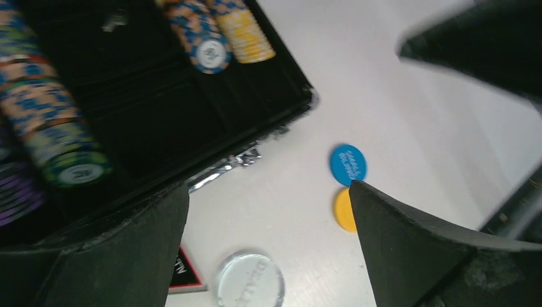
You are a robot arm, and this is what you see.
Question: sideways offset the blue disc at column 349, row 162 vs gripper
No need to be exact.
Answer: It comes to 9 cm to the right.

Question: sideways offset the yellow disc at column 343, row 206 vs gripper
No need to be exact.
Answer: It comes to 8 cm to the right.

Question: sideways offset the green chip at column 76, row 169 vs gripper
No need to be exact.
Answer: It comes to 14 cm to the left.

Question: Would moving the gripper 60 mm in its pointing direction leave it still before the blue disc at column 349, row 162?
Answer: yep

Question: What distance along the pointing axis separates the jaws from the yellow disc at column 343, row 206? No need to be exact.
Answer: 7 cm from the fingertips.

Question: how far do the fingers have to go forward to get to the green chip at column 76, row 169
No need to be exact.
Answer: I'd say 4 cm.

